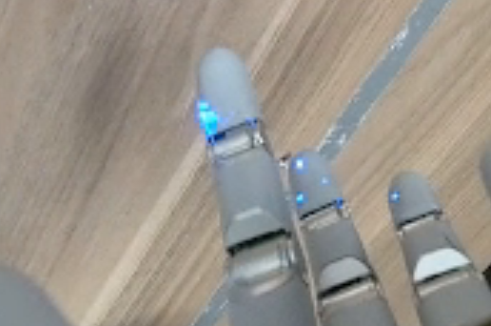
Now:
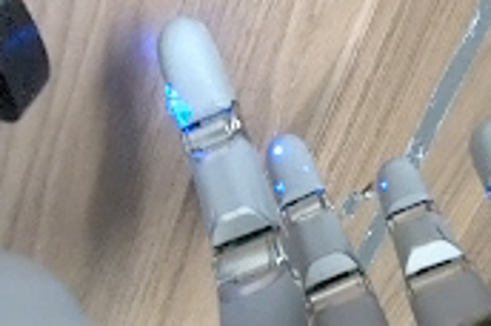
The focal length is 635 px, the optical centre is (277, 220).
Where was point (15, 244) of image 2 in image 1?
out of view
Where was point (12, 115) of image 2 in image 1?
out of view
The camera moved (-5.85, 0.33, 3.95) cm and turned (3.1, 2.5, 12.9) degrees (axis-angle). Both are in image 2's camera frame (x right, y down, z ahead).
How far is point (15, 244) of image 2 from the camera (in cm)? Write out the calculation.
In image 1: out of view, so can't triangulate
Depth: about 19.9 cm
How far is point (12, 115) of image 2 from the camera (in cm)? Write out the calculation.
In image 1: out of view, so can't triangulate
Depth: about 15.4 cm
